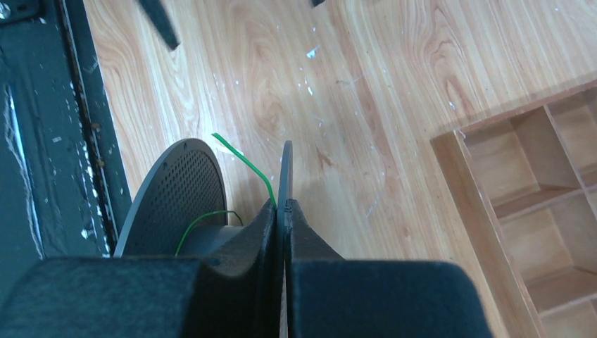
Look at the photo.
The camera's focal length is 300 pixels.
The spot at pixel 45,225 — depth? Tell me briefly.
I'd estimate 308 millimeters.
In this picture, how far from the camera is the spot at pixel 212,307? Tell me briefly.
Around 41 millimeters.
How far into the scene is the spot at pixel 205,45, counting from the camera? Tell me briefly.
I'd say 331 millimeters.
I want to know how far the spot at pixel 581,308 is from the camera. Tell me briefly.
Looks like 297 millimeters.
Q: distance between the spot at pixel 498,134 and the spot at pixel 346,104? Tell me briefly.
Roughly 162 millimeters.
